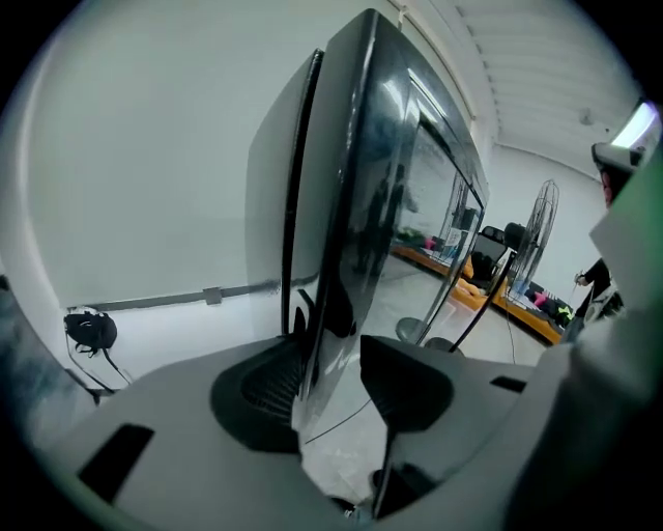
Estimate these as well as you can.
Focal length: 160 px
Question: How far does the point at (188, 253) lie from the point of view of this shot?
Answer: I'd say 0.488 m.

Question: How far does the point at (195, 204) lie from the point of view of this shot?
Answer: I'd say 0.430 m.

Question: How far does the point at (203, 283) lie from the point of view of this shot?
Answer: I'd say 0.585 m.

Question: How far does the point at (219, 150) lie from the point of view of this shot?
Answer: I'd say 0.392 m.

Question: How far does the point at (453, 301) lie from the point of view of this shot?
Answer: I'd say 1.333 m.

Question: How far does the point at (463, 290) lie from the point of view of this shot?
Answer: I'd say 1.324 m.

